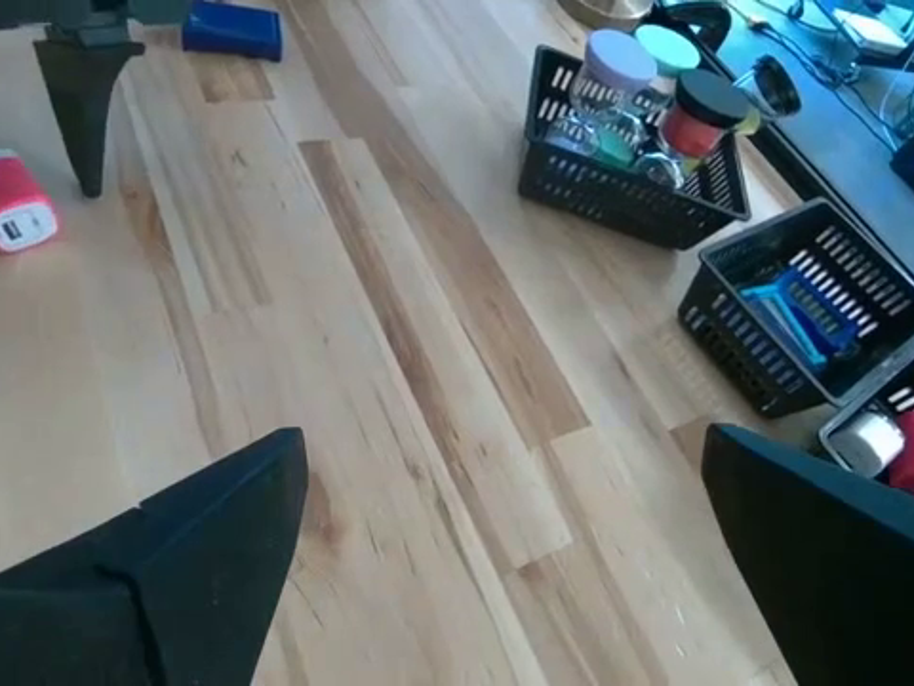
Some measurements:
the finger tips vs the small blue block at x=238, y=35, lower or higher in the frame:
lower
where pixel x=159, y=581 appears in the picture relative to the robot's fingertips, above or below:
below
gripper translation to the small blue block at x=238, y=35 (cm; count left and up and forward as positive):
+15.6, +10.2, +34.7
